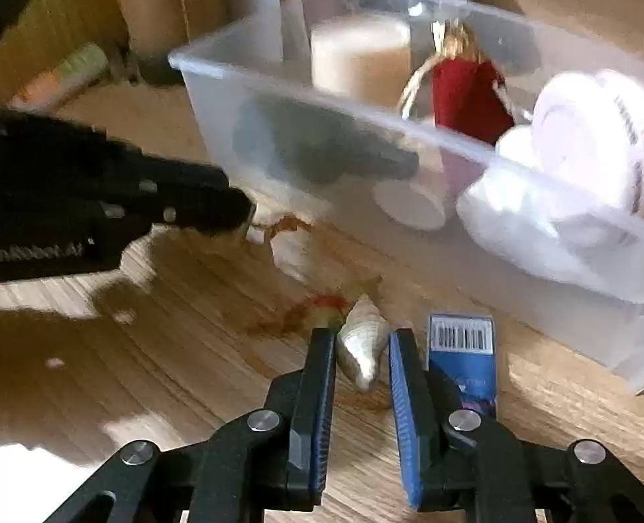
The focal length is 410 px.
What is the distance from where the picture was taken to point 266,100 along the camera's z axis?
0.16 meters

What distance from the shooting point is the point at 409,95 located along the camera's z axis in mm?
172

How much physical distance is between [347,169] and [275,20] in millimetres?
130

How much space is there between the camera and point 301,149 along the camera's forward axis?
0.544 ft

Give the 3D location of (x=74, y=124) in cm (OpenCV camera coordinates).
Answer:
(-11.7, -6.1, 15.8)

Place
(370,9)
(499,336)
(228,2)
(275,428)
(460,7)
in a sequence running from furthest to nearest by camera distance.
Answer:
(228,2), (370,9), (460,7), (499,336), (275,428)

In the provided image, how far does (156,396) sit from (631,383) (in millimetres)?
193

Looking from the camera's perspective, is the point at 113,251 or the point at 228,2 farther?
the point at 228,2

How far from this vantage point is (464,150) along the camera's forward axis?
112 mm

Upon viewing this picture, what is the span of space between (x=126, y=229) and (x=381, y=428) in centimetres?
10.8

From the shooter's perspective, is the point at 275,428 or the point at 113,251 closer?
the point at 275,428

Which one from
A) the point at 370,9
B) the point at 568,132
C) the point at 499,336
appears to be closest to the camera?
the point at 568,132

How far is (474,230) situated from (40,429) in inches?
7.79

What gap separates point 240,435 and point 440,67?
6.64 inches

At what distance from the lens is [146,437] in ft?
0.45

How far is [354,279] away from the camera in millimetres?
178

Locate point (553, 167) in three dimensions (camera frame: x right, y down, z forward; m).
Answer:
(0.078, -0.032, 0.121)

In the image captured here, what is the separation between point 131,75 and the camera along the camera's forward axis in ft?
1.08

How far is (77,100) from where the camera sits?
325 mm

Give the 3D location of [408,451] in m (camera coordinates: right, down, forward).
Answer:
(0.017, 0.040, 0.077)

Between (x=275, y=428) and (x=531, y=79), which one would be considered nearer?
(x=275, y=428)

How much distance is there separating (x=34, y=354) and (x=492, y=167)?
0.21m

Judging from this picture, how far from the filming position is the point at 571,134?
0.11m
